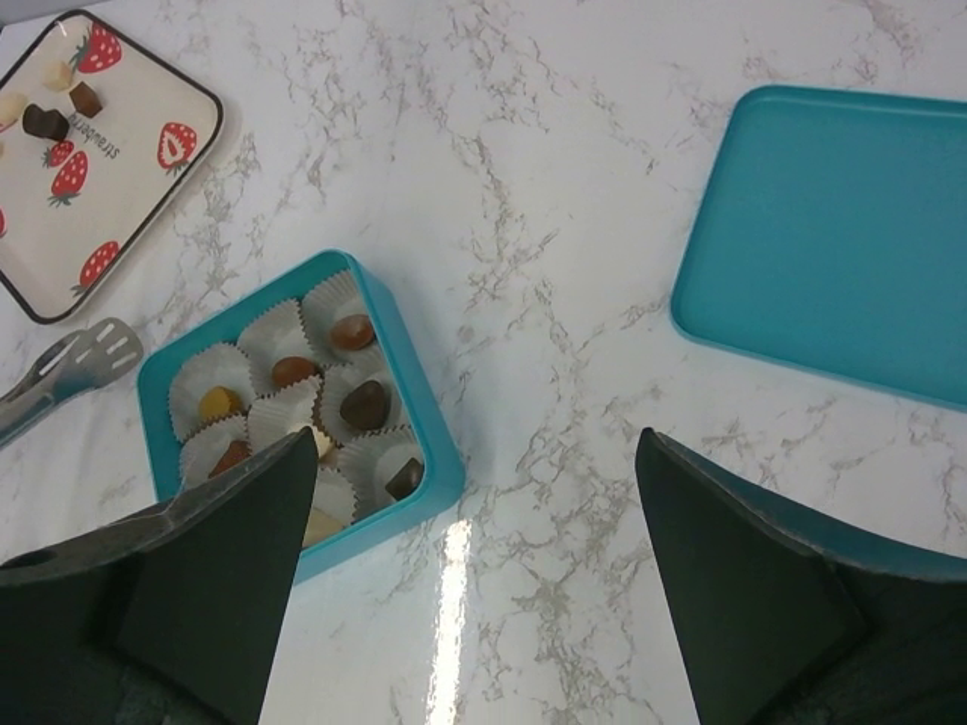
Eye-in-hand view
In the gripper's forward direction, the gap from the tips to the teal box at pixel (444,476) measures nine centimetres.
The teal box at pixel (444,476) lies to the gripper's left.
